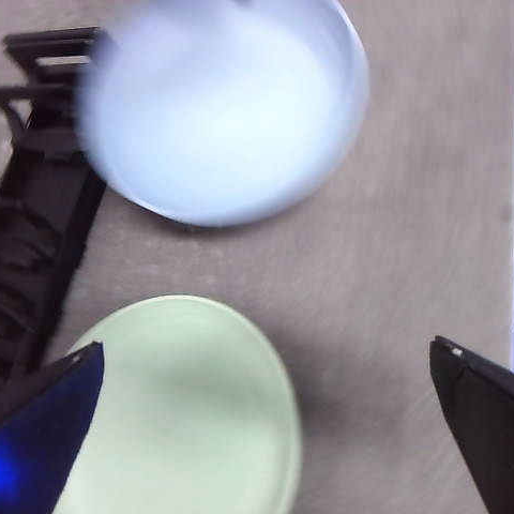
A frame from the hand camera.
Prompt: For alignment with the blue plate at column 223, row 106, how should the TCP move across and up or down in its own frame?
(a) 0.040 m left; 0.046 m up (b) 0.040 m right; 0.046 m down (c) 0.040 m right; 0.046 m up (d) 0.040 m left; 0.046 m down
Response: (a)

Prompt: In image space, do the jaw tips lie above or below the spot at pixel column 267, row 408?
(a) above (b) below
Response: (a)

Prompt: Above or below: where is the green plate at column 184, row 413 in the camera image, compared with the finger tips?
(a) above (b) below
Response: (b)

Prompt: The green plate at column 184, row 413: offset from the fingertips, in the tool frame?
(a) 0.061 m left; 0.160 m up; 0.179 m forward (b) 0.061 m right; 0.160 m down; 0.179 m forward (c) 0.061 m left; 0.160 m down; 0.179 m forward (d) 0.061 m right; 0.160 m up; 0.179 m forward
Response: (c)

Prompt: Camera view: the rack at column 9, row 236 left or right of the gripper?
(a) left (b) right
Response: (a)

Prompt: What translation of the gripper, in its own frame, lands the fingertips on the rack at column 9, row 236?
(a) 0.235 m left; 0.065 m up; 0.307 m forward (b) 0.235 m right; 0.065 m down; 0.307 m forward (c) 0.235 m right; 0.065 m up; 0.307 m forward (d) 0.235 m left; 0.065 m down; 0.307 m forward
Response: (d)

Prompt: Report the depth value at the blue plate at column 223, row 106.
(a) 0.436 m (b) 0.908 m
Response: (a)

